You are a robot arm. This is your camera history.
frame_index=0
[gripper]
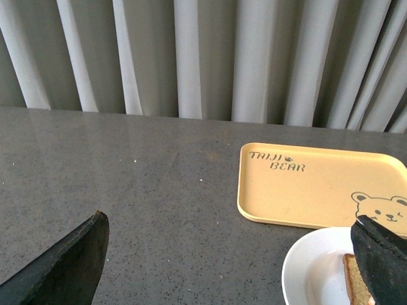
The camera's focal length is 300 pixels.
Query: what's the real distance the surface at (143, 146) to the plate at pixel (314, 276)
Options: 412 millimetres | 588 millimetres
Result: 412 millimetres
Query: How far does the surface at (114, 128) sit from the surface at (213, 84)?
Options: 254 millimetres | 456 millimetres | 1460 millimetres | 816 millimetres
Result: 254 millimetres
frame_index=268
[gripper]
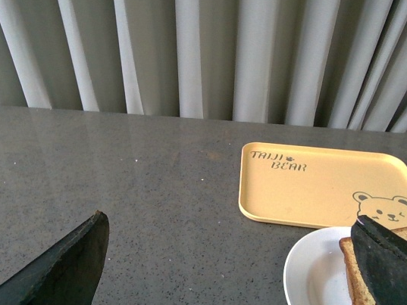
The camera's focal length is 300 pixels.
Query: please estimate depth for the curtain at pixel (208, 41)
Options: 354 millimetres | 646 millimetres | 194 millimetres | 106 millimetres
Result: 646 millimetres
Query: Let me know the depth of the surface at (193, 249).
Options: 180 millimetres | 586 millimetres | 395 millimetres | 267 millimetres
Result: 395 millimetres
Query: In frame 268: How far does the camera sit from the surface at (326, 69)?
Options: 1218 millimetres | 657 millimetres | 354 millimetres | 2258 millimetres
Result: 657 millimetres
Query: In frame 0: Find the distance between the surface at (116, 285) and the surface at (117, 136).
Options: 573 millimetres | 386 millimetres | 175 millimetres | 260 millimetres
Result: 386 millimetres
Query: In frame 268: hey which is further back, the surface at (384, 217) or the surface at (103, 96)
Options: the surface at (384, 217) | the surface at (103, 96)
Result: the surface at (103, 96)
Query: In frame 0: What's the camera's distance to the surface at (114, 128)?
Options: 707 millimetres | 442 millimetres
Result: 707 millimetres
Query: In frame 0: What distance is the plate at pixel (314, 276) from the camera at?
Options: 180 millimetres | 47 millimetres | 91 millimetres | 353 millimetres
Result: 353 millimetres
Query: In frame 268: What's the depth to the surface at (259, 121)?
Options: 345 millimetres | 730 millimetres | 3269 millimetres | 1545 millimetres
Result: 730 millimetres
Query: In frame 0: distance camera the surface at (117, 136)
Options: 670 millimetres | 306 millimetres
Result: 670 millimetres
